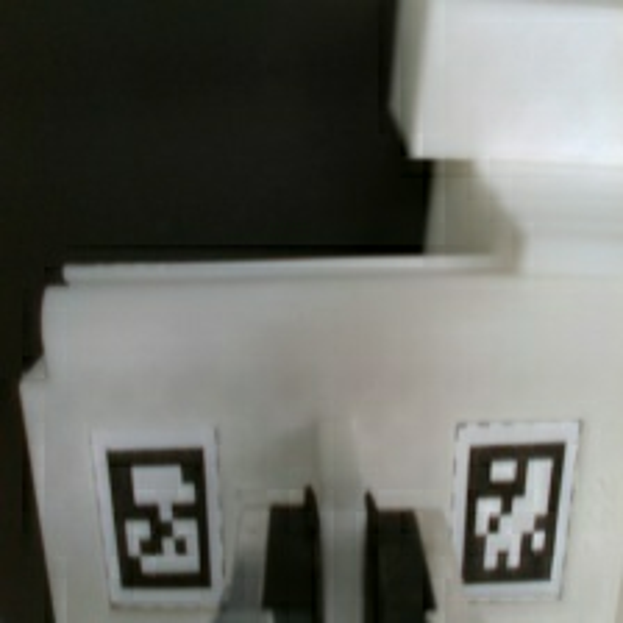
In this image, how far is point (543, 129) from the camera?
106mm

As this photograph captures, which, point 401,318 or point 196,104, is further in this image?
point 196,104

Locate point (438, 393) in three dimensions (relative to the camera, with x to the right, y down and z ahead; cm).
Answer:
(3.1, 1.2, 11.2)

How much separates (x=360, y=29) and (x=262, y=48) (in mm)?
28

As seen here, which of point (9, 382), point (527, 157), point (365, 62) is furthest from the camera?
point (9, 382)

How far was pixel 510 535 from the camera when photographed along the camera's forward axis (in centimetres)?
11.9

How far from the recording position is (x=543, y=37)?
0.10 metres

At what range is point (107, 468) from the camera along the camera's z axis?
115 millimetres

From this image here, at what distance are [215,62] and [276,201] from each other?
2.9 centimetres

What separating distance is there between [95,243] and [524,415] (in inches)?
5.03

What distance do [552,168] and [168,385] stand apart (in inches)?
3.90

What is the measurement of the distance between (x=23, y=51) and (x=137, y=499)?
0.08m

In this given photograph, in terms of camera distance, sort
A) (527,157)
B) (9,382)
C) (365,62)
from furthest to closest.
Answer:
(9,382), (365,62), (527,157)

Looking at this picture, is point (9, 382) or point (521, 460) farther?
point (9, 382)

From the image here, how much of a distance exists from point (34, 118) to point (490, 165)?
0.414 ft

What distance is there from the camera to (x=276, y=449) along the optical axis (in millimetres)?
115

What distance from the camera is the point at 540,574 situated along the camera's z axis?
0.12 meters

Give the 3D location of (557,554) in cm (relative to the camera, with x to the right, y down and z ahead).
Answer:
(6.6, 3.8, 12.0)

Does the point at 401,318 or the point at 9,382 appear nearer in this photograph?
the point at 401,318

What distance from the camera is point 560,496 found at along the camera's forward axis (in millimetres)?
117

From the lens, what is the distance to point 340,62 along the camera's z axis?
5.02 inches

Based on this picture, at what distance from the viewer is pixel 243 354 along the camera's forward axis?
0.11 meters

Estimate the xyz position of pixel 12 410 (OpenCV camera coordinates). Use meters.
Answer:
(-0.105, 0.020, 0.152)
